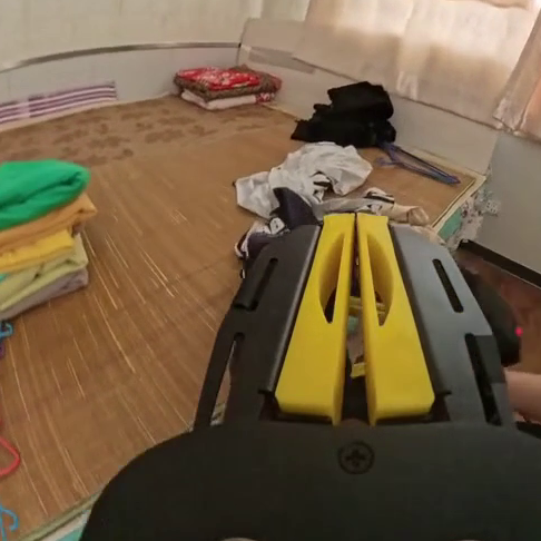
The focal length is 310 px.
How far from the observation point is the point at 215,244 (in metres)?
0.758

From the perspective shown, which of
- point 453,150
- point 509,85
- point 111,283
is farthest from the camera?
point 453,150

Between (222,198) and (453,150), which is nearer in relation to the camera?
(222,198)

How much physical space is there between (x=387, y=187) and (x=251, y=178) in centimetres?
47.7

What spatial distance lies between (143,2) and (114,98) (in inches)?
24.63

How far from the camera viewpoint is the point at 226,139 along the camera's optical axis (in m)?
1.326

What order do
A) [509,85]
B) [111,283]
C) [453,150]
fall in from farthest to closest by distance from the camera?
[453,150] > [509,85] > [111,283]

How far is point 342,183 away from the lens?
97.4 cm

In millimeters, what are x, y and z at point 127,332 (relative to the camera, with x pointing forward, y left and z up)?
(551, 260, -115)

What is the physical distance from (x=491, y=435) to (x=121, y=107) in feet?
7.122

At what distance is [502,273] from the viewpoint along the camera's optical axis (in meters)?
1.445

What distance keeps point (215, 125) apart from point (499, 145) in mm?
1433

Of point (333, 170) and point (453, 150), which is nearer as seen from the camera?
point (333, 170)

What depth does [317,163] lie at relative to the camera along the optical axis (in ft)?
3.270

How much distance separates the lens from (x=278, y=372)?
74 mm

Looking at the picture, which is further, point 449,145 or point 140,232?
point 449,145

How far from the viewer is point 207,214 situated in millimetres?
860

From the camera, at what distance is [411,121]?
4.295 ft

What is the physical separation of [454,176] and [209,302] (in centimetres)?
109.9

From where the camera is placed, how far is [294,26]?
1.640 m

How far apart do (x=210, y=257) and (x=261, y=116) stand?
1.235 m

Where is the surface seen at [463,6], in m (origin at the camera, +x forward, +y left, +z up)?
(0.871, -0.796, 1.185)

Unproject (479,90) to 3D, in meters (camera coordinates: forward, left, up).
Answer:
(0.998, -0.887, 0.785)
